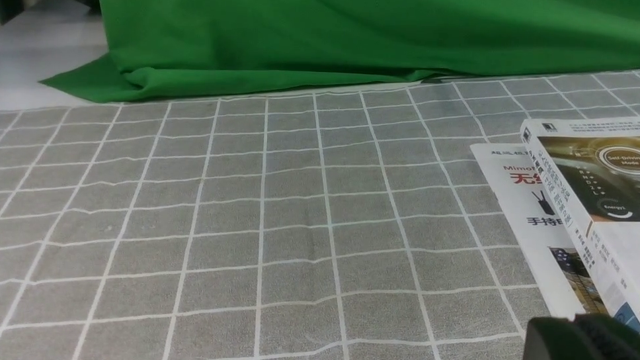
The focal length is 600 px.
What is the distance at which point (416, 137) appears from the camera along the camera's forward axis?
1.763ft

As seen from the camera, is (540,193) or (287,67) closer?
(540,193)

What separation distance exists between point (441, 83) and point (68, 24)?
0.568 meters

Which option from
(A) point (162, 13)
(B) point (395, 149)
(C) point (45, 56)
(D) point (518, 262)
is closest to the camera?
(D) point (518, 262)

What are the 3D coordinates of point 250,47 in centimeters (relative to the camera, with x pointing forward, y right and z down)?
(66.0, -7.5, -14.3)

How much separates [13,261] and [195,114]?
0.804 feet

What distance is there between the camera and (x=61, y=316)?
36.3 cm

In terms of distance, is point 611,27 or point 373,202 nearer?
point 373,202

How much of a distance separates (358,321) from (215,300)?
0.295 feet

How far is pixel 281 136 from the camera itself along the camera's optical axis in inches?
21.90

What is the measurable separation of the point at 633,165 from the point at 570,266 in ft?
0.335

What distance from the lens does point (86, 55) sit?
0.770 metres

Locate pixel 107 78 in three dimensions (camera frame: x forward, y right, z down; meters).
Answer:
(0.698, -0.240, -0.115)

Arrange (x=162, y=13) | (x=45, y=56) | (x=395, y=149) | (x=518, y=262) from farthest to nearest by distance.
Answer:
1. (x=45, y=56)
2. (x=162, y=13)
3. (x=395, y=149)
4. (x=518, y=262)

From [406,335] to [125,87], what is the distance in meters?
0.468

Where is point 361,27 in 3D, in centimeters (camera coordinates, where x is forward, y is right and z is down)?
(65.2, 4.6, -16.4)

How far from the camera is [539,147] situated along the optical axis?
1.473 ft

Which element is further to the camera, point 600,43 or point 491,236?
point 600,43

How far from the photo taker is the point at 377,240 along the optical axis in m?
0.408

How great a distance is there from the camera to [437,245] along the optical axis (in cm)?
39.9

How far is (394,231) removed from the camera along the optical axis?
41.6cm

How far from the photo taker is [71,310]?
368mm

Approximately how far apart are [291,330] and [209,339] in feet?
0.152
